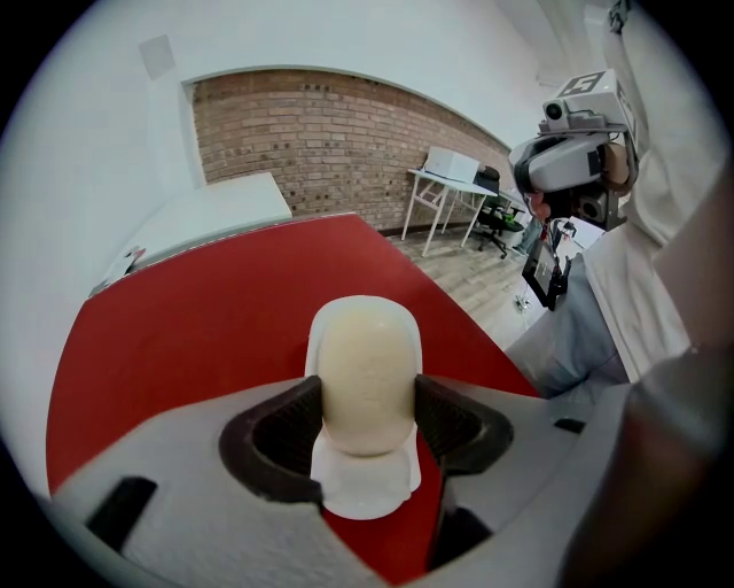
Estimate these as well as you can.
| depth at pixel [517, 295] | 61.5 in |
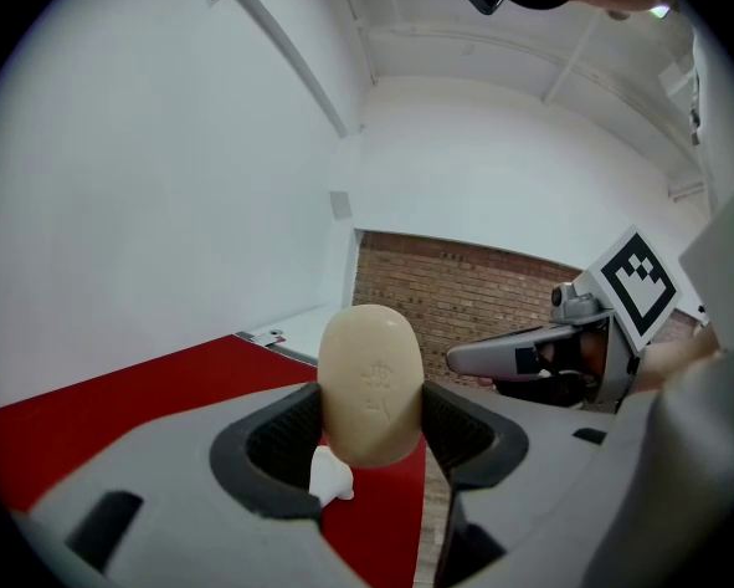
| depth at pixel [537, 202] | 45.2 in |
